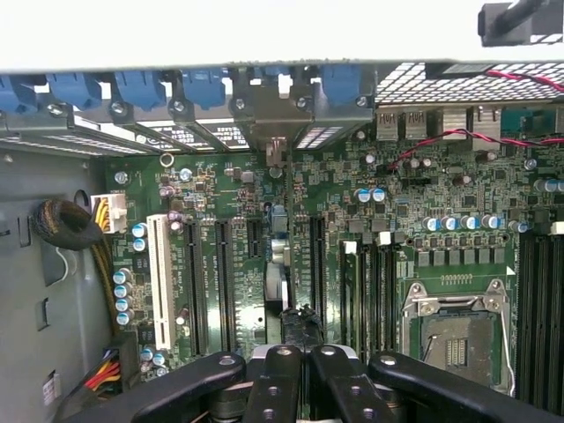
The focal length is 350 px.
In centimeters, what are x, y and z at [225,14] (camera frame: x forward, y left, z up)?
(7.4, 1.2, 4.3)

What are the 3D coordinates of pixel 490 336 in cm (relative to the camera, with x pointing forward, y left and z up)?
(23.9, -14.6, -8.4)

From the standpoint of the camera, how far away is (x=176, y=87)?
11.2cm

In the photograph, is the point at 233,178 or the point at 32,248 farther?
the point at 233,178

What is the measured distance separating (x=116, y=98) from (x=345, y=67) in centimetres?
7.4

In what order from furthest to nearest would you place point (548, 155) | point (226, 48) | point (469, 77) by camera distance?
point (548, 155) → point (469, 77) → point (226, 48)

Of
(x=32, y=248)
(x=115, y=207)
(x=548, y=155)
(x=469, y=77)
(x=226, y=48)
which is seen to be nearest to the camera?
(x=226, y=48)

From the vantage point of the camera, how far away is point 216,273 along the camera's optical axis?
230 mm

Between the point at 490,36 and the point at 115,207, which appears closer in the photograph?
the point at 490,36

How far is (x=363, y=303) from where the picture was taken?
0.766ft

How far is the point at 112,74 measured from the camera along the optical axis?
0.353 feet

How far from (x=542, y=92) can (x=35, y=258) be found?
10.44 inches

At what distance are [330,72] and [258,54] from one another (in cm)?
3.4

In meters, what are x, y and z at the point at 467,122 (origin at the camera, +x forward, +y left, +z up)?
(0.201, -0.109, 0.054)

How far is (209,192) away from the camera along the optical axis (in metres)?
0.226

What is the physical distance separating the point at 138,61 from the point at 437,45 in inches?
2.61

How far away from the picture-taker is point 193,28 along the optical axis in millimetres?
74

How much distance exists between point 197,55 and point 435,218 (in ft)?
0.660

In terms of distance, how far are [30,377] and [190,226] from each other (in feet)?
0.365

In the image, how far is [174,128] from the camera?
138 millimetres

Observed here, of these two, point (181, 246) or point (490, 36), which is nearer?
point (490, 36)

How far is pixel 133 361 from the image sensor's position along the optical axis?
0.222 metres

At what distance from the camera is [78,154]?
0.192 metres
